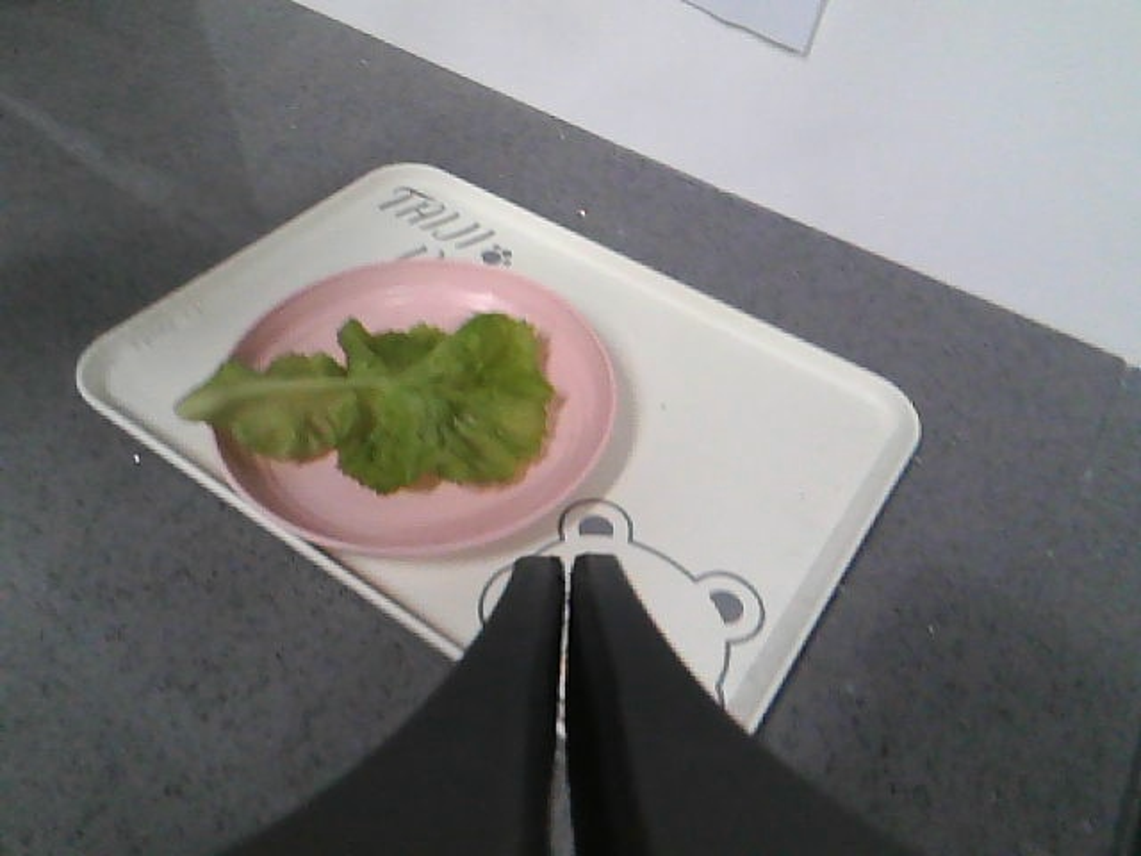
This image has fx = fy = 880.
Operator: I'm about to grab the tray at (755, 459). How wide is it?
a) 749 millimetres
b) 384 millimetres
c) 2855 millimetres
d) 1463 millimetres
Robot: b
